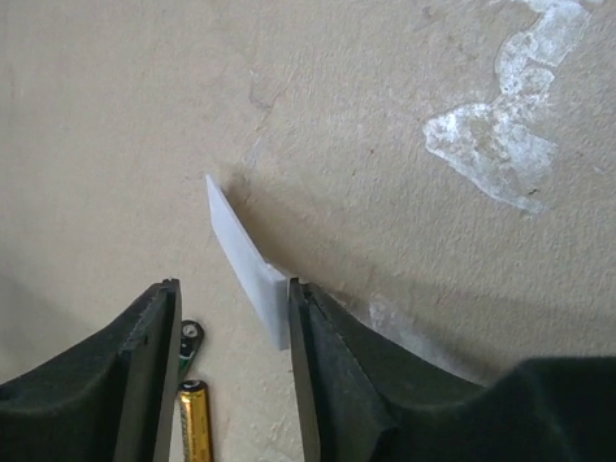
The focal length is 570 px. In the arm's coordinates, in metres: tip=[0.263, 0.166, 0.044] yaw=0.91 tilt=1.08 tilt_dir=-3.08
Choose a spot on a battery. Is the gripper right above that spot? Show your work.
Battery: at (192, 389)
Spot straight below the gripper: (319, 255)
Error right in the picture ≈ -0.057 m
Error up in the picture ≈ -0.062 m
Picture right, in the arm's axes = (cos(yaw), sin(yaw)) = (cos(0.91), sin(0.91)) = (0.614, 0.790)
Picture up, in the arm's axes = (-sin(yaw), cos(yaw)) = (-0.790, 0.614)
Move = error right × picture right + error up × picture up = -0.057 × (0.614, 0.790) + (-0.062) × (-0.790, 0.614) = (0.014, -0.083) m
Goal = tip + move = (0.263, 0.166) + (0.014, -0.083) = (0.277, 0.083) m
Length of the move = √(0.014² + (-0.083)²) = 0.084 m
Lined up (within 0.02 m)? 0.084 ≥ 0.02, so no
